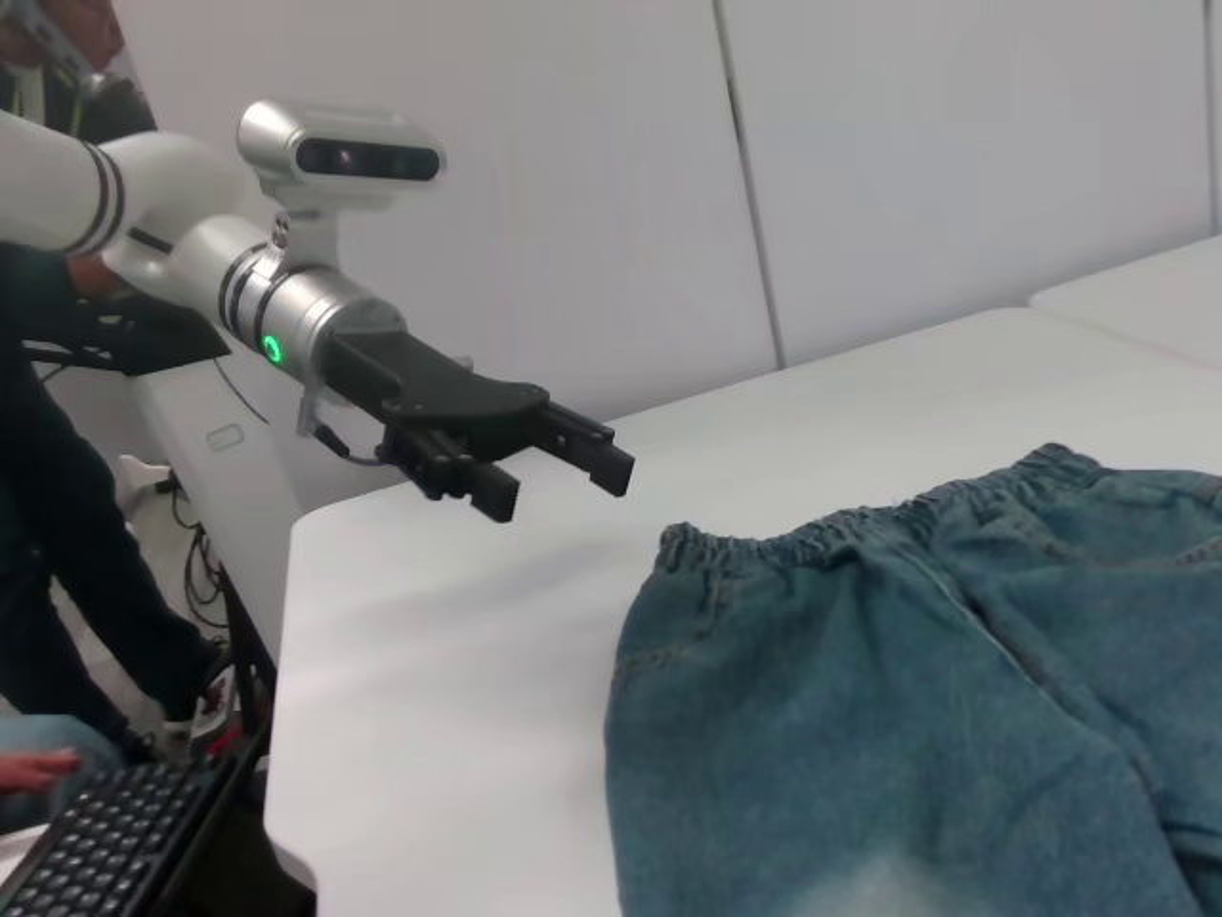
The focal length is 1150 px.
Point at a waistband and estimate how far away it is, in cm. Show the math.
Pixel: (1054, 469)
Edges: (657, 563), (1101, 468)
Size in the image = √((1101 − 657)² + (563 − 468)²) = 454 px
Actual size ≈ 21.9 cm
Depth = focal length × actual size ÷ size in the image = 1150 × 21.9 ÷ 454 = 55.5 cm
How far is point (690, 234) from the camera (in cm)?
84.3
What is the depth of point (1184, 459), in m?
0.602
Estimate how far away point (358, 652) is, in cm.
62.2
